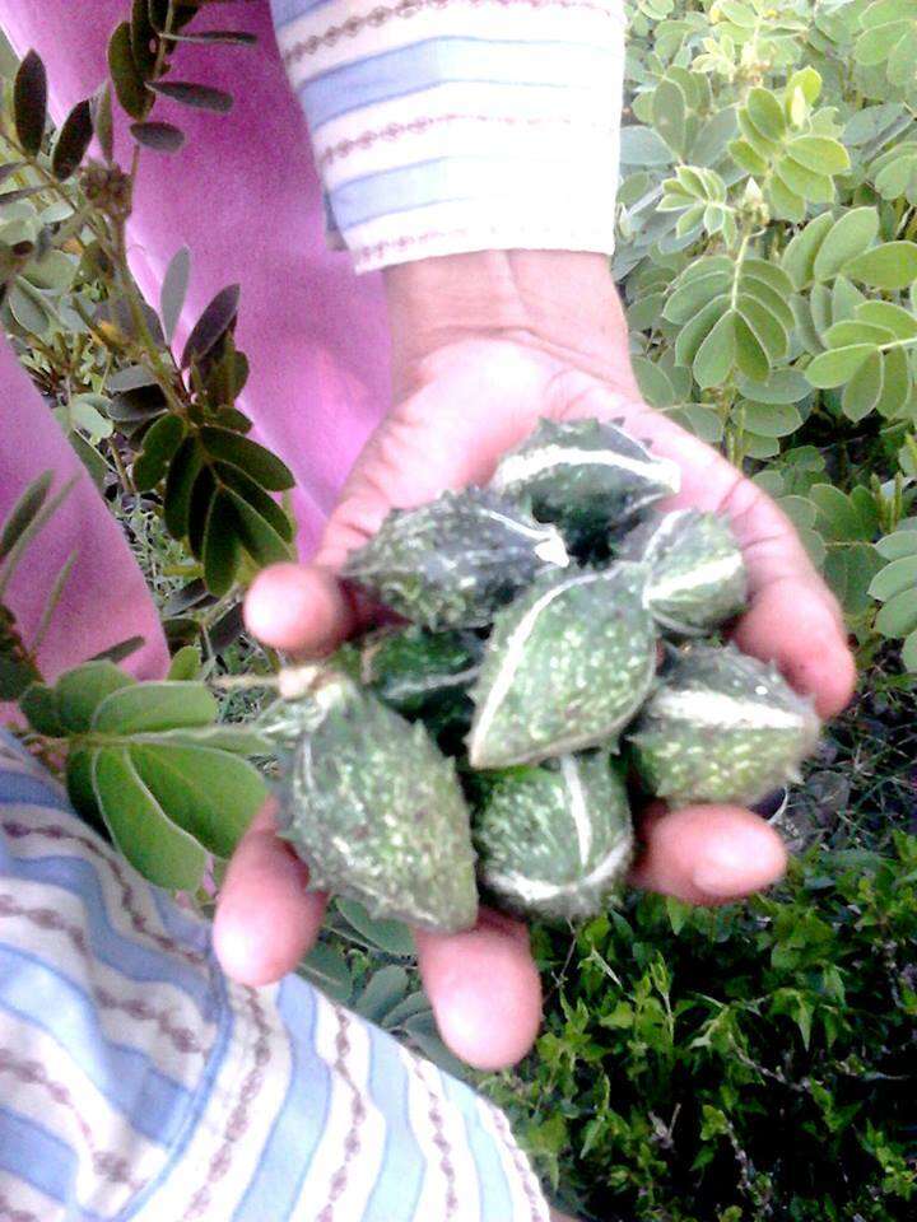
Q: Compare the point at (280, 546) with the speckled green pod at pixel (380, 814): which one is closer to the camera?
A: the speckled green pod at pixel (380, 814)
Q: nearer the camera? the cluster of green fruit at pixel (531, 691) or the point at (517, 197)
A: the cluster of green fruit at pixel (531, 691)
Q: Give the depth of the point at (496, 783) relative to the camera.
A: roughly 0.317 m
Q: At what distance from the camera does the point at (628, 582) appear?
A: roughly 0.322 m
